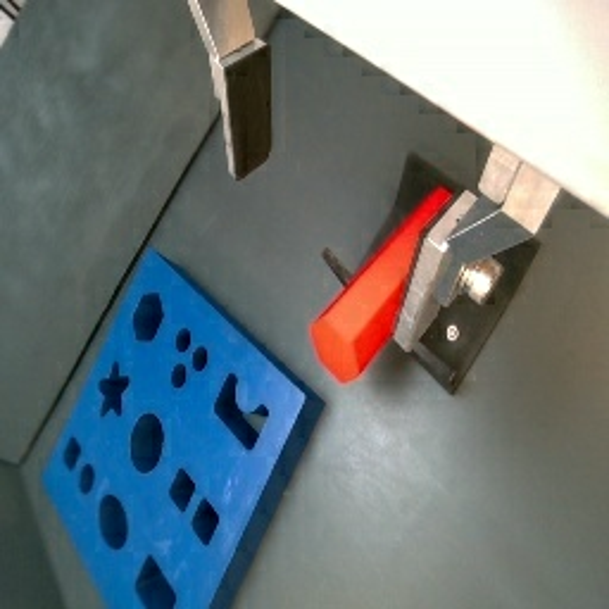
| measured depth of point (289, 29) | 46 centimeters. |
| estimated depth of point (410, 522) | 30 centimeters. |
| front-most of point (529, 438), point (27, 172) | Point (529, 438). |
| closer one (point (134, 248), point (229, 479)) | Point (229, 479). |
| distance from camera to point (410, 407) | 32 centimeters. |
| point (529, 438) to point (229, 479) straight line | 24 centimeters. |
